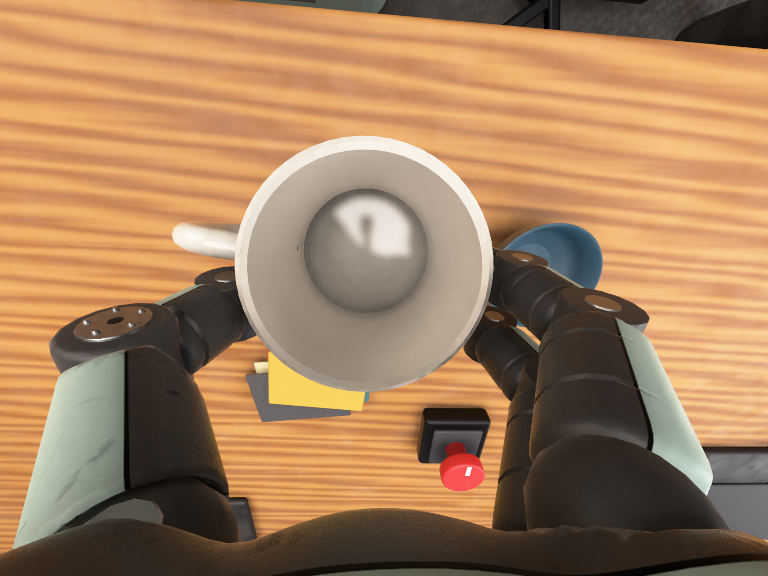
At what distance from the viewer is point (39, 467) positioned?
5.1cm

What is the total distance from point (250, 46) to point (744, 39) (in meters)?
0.57

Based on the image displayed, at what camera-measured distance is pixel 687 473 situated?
0.145ft

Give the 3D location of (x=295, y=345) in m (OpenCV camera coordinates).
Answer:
(-0.035, 0.023, 0.115)

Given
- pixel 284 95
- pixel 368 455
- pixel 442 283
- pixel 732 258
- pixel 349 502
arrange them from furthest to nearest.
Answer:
pixel 349 502 > pixel 368 455 > pixel 732 258 > pixel 284 95 > pixel 442 283

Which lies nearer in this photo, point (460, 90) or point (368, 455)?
point (460, 90)

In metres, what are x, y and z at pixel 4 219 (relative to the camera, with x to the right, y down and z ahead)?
(-0.391, -0.071, 0.302)

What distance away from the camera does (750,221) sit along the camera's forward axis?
0.34 meters

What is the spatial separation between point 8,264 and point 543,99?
58.5cm

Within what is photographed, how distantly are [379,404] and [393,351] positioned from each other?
0.34 metres

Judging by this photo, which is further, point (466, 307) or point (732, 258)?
point (732, 258)

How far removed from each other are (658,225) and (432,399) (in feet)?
1.16

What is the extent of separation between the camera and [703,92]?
0.28 meters

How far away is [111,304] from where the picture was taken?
0.35m

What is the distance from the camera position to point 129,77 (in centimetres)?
25.4

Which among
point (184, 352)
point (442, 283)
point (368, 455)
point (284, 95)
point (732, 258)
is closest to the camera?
point (184, 352)

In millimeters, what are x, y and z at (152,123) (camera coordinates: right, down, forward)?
(-213, -152, 270)

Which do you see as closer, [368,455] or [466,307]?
[466,307]

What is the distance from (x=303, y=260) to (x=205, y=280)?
7.0 cm

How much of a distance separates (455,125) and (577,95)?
0.12m

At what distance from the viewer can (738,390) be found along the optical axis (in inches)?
18.08

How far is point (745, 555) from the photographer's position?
0.095ft

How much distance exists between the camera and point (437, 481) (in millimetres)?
533
